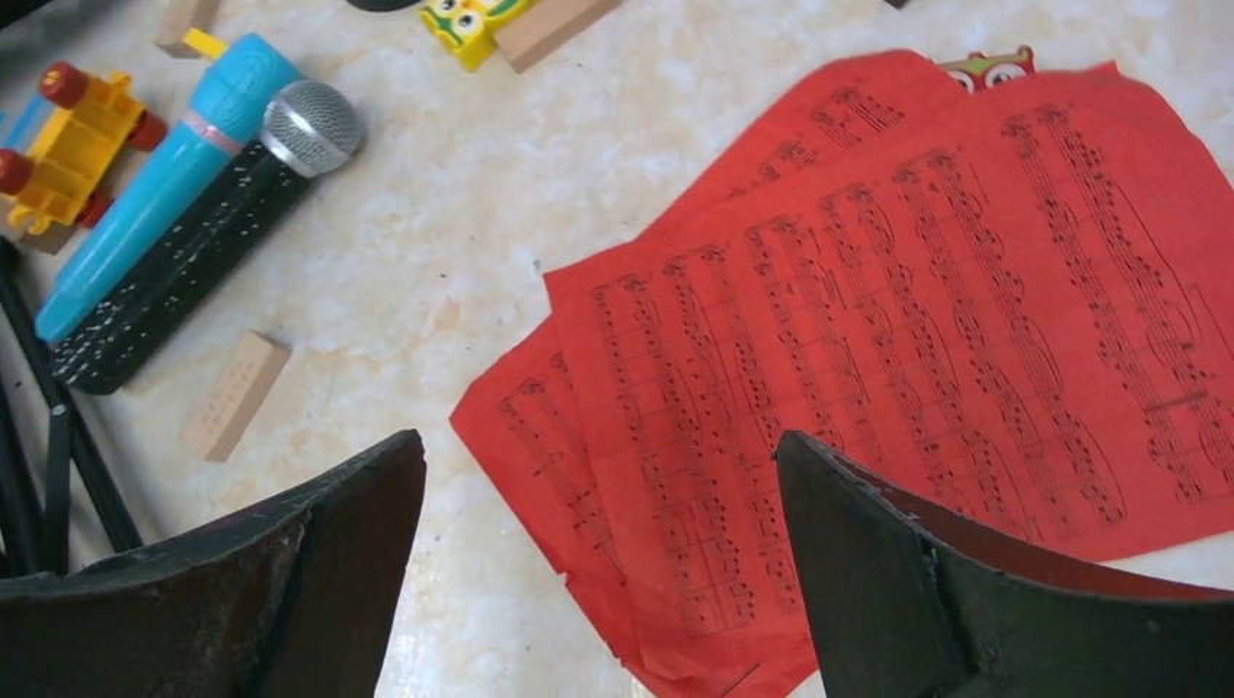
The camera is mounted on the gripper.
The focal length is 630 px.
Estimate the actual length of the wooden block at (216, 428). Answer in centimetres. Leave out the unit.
7.5
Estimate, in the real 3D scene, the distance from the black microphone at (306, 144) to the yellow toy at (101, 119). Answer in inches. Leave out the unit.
6.9
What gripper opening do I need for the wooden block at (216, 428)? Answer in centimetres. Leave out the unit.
2.8
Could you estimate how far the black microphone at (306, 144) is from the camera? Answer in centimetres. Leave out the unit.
35.4
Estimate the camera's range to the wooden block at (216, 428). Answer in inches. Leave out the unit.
14.1
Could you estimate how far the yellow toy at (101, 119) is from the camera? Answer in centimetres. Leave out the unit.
40.8
